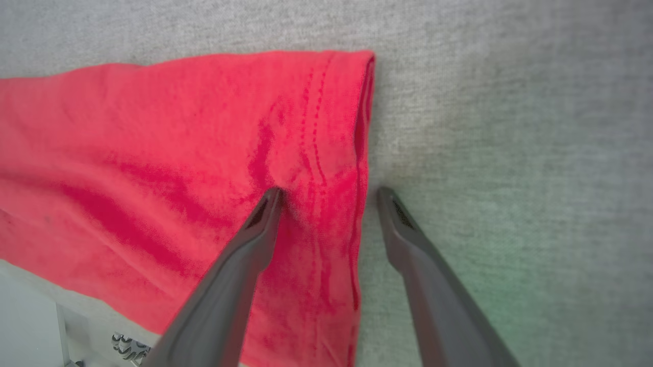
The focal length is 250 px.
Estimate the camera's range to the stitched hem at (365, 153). It's about 85 mm away.
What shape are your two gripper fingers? Long and narrow, with rounded tips.
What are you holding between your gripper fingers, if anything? Nothing gripped; the fingers are open.
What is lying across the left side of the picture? It is a piece of red fabric with a stitched edge, possibly a garment.
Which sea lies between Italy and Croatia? The Adriatic Sea lies between Italy and Croatia.
